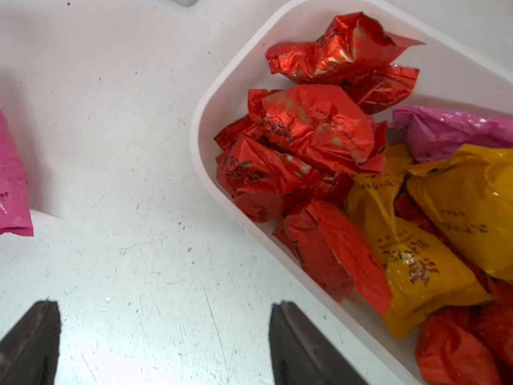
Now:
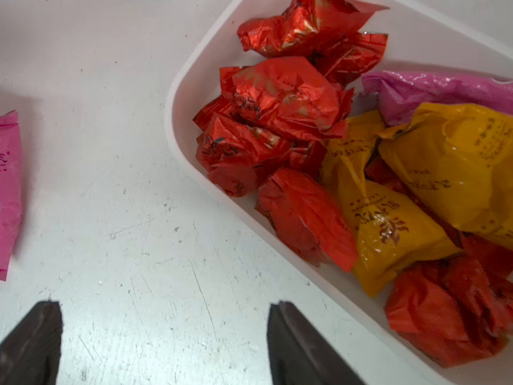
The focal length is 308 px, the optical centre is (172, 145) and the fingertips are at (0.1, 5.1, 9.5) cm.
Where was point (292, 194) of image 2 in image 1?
[326, 228]
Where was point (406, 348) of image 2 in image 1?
out of view
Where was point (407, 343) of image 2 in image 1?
out of view
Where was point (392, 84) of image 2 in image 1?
[425, 121]
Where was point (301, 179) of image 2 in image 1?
[331, 212]
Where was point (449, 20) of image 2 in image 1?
[483, 60]
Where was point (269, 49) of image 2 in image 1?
[299, 75]
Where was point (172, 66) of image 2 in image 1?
[195, 82]
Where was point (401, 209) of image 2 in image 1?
[431, 249]
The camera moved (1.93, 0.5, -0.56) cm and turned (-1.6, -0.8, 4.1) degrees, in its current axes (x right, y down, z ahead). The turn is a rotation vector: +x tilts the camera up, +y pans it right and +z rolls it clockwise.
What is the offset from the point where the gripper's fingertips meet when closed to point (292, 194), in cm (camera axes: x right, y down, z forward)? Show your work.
Match in image 1: (326, 228)
Lens distortion: small
With the camera's turn undone = (326, 228) rotated by (1.6, 0.8, -4.1) degrees = (336, 208)
Disparity in x = 336 − 292 = 44 px
Pixels from centre = 336 − 172 = 164 px
Depth = (focal length × move right − pixels from centre × move ahead) / disparity = (308 × 1.93 − 164 × (-0.56)) / 44 = (594.44 − (-91.84)) / 44 = 686.28 / 44 = 15.6 cm
Right of the camera ≈ 6.1 cm
Down from the camera ≈ 2.3 cm
From the fingertips = (right, down, depth) − fingertips = (6.1, 2.3, 15.6) − (0.1, 5.1, 9.5) = (6.0, -2.8, 6.1) cm
Would the fingertips close on that exact spot? no
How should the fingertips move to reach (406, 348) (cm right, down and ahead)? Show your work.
Match in image 1: out of view, so can't triangulate
Estimated depth ≈ 15.6 cm
Right of the camera ≈ 11.9 cm
Down from the camera ≈ 9.6 cm
From the fingertips = (right, down, depth) − fingertips = (11.9, 9.6, 15.6) − (0.1, 5.1, 9.5) = (11.8, 4.5, 6.1) cm
Would the fingertips close on that exact spot? no
